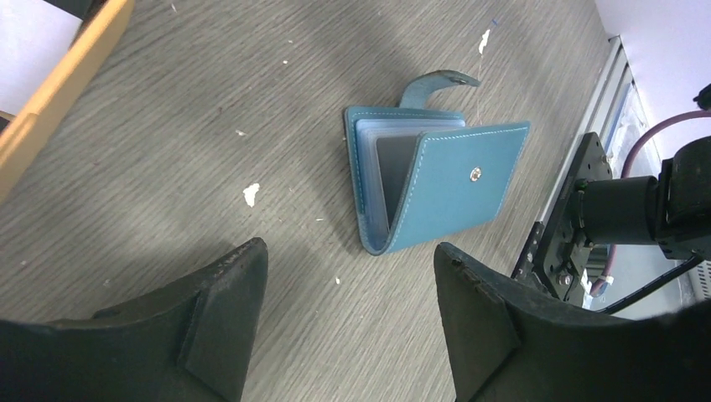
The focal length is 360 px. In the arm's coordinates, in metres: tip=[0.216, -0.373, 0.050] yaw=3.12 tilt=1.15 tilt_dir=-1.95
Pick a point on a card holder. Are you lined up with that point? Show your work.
Card holder: pixel (445, 167)
Spot straight below the gripper: (306, 248)
Error right in the picture ≈ 0.046 m
Error up in the picture ≈ 0.038 m
Picture right, in the arm's axes = (cos(yaw), sin(yaw)) = (cos(3.12), sin(3.12)) = (-1.000, 0.022)
Picture up, in the arm's axes = (-sin(yaw), cos(yaw)) = (-0.022, -1.000)
Move = error right × picture right + error up × picture up = 0.046 × (-1.000, 0.022) + 0.038 × (-0.022, -1.000) = (-0.047, -0.037) m
New position = tip + move = (0.216, -0.373) + (-0.047, -0.037) = (0.169, -0.410) m
Length of the move = √((-0.047)² + (-0.037)²) = 0.060 m
Lined up (within 0.02 m)? 0.060 ≥ 0.02, so no
